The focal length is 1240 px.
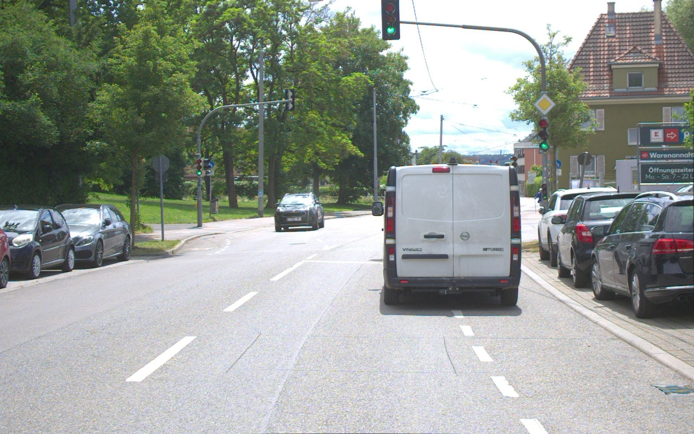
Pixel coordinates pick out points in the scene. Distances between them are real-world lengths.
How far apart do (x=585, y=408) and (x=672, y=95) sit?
66292 mm

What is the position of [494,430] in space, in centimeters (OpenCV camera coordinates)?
(99, 143, 819)

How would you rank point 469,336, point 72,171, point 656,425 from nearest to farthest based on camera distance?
1. point 656,425
2. point 469,336
3. point 72,171

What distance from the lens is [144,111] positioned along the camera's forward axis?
112 feet

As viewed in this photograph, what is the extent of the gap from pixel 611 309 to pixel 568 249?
6.05 meters

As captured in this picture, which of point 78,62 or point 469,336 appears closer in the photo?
point 469,336

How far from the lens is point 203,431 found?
8005 mm

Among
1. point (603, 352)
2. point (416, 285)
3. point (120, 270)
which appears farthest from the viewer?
point (120, 270)

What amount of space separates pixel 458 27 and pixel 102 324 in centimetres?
1911

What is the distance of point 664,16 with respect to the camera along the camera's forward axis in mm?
76966

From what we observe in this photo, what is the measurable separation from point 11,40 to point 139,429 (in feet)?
90.8

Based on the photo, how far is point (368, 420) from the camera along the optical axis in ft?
28.0

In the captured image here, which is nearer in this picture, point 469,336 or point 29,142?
point 469,336

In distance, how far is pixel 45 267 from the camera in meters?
24.7

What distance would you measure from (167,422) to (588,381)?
12.7 ft

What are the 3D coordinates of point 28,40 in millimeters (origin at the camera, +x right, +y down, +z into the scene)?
(-8712, -4706, 34155)

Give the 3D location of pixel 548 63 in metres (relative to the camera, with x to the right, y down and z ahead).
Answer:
(5.62, -4.09, 34.14)

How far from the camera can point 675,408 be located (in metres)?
9.03

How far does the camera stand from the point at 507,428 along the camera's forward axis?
326 inches

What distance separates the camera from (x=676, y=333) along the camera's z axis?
13.5 m

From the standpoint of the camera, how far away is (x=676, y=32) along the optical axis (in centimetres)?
7609

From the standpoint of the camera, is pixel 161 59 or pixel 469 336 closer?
pixel 469 336

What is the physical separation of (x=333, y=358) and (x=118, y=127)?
24.0 m
